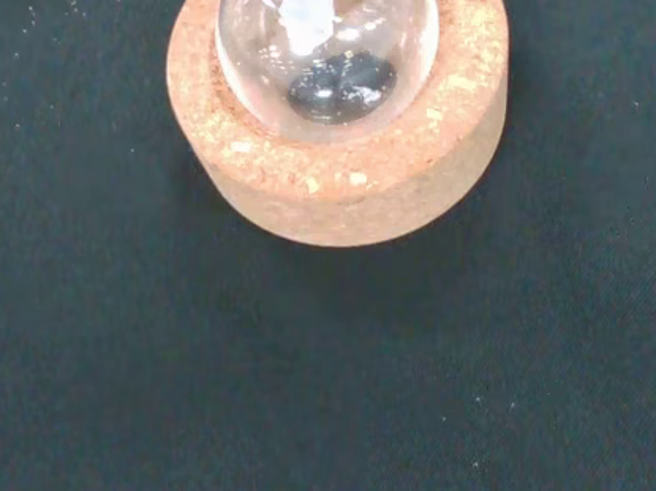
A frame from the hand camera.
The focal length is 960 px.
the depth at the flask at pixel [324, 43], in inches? 8.0 inches
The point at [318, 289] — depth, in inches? 9.0 inches
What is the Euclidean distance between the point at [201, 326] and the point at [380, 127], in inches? 2.5 inches
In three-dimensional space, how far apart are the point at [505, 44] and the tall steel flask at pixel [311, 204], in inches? There isn't a tall steel flask in this view.
